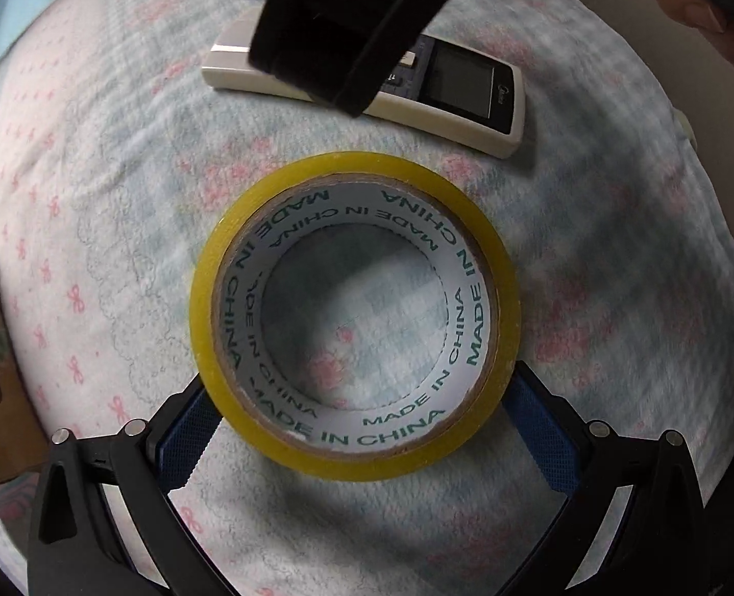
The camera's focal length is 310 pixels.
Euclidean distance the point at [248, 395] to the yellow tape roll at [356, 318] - 2 inches.
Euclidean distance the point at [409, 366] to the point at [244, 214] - 3 inches.
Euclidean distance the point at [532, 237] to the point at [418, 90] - 3 inches.
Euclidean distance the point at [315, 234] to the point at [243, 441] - 3 inches.
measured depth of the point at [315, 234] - 4 inches.
